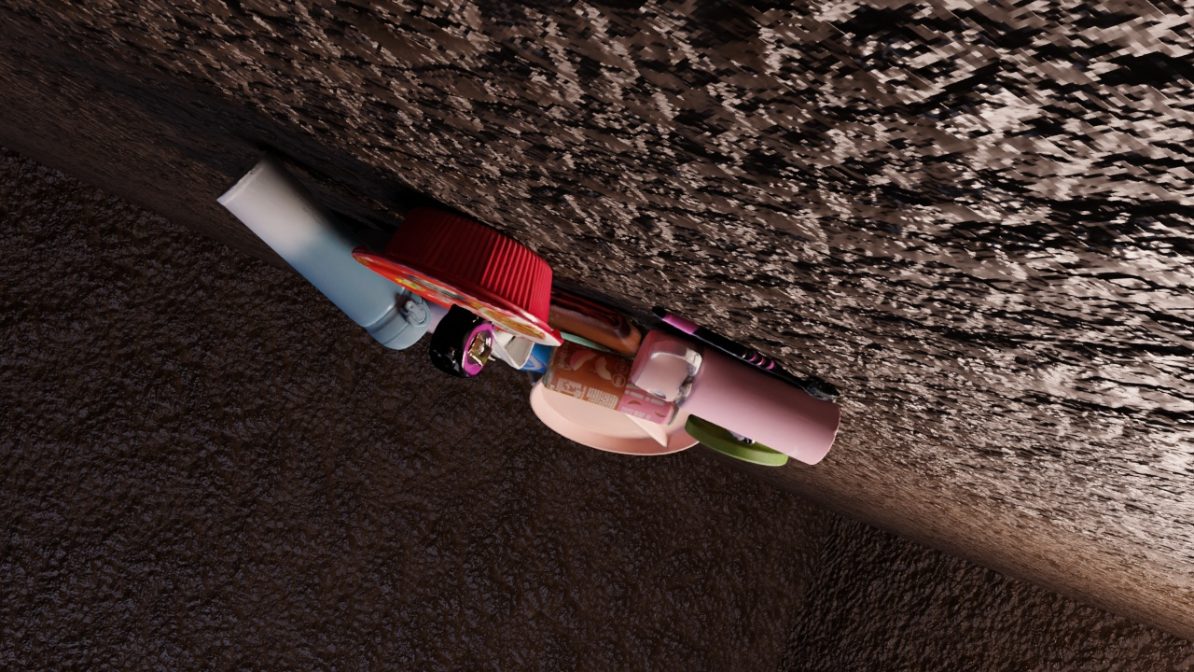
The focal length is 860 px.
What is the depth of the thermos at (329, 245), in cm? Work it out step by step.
Edge pixels: (241, 177), (422, 335)
Actual size across the view ≈ 22.7 cm
Apparent size = √((422 − 241)² + (335 − 177)²) = 240 px
Distance = focal length × actual size / apparent size = 860 × 22.7 / 240 = 81.3 cm
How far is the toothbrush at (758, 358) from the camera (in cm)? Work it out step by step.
Edge pixels: (652, 310), (838, 397)
Actual size across the view ≈ 17.7 cm
Apparent size = √((838 − 652)² + (397 − 310)²) = 205 px
Distance = focal length × actual size / apparent size = 860 × 17.7 / 205 = 74.3 cm
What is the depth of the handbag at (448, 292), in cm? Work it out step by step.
Edge pixels: (354, 257), (549, 326)
Actual size across the view ≈ 22.7 cm
Apparent size = √((549 − 354)² + (326 − 257)²) = 207 px
Distance = focal length × actual size / apparent size = 860 × 22.7 / 207 = 94.3 cm
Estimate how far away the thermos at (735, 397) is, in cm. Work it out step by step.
Edge pixels: (636, 354), (835, 438)
Actual size across the view ≈ 20.5 cm
Apparent size = √((835 − 636)² + (438 − 354)²) = 216 px
Distance = focal length × actual size / apparent size = 860 × 20.5 / 216 = 81.6 cm
